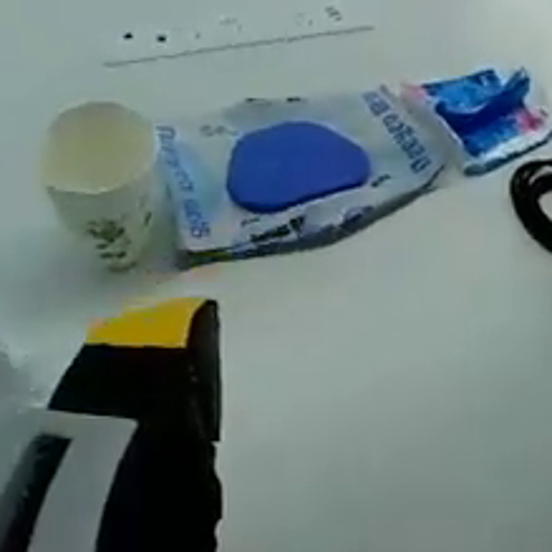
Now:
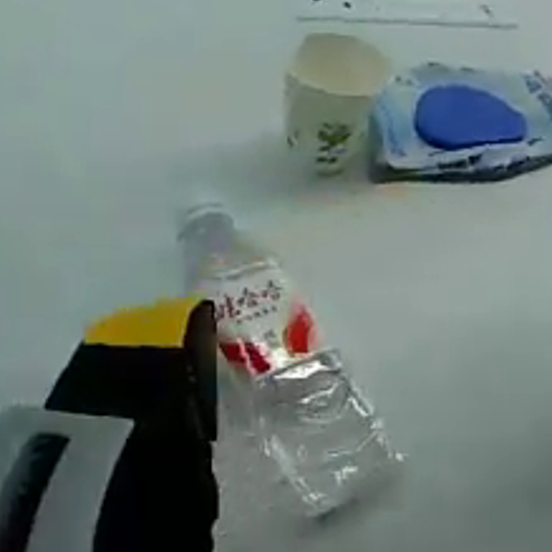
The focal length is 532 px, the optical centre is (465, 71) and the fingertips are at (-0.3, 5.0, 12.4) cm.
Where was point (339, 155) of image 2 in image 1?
[125, 248]
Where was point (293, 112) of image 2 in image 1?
[60, 210]
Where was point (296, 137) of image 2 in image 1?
[72, 235]
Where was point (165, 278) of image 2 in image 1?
out of view
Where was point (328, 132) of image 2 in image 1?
[98, 229]
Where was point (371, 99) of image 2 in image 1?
[139, 182]
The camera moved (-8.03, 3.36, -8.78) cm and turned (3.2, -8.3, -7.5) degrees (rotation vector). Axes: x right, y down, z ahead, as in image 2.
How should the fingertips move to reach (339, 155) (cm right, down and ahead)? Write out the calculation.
Match in image 1: (125, 248)
Lens distortion: too large to triangulate
Depth by eye ~ 34.9 cm
Right of the camera ~ -8.5 cm
Down from the camera ~ 5.6 cm
From the fingertips = (right, down, depth) - fingertips = (-8.5, 5.6, 34.9) - (-0.3, 5.0, 12.4) = (-8.2, 0.6, 22.5) cm
Between the fingers? no
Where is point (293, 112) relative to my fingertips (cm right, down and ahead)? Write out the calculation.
Match in image 1: (60, 210)
Lens distortion: too large to triangulate
Depth by eye ~ 32.7 cm
Right of the camera ~ -11.0 cm
Down from the camera ~ 2.6 cm
From the fingertips = (right, down, depth) - fingertips = (-11.0, 2.6, 32.7) - (-0.3, 5.0, 12.4) = (-10.7, -2.4, 20.3) cm
Between the fingers? no
